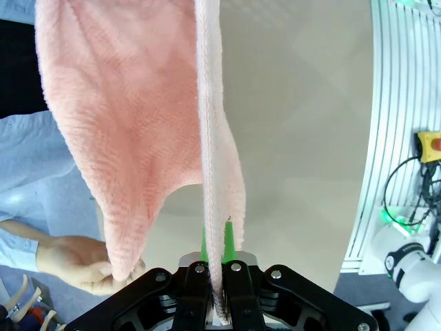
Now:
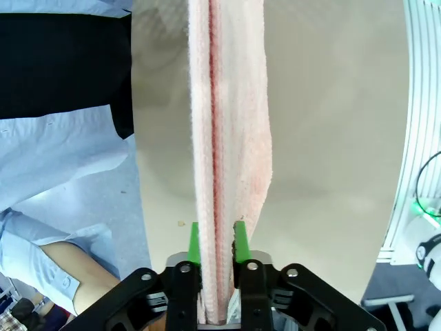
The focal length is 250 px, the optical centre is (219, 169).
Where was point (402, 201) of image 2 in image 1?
[369, 209]
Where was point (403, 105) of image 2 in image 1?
[366, 109]
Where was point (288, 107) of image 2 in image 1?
[240, 112]
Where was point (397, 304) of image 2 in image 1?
[372, 312]
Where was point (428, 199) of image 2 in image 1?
[398, 207]
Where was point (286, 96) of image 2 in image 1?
[238, 101]
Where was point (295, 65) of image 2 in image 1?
[248, 68]
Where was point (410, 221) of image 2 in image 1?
[378, 229]
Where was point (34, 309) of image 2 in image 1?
[8, 316]
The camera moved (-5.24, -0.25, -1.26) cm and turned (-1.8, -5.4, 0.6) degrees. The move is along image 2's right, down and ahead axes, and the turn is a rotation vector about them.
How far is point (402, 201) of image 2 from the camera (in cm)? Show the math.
Match in image 1: (369, 209)
Lens distortion: too large to triangulate
Depth ≈ 59.1 cm
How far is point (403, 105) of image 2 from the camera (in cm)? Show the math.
Match in image 1: (366, 109)
Lens distortion: too large to triangulate
Depth ≈ 40.0 cm
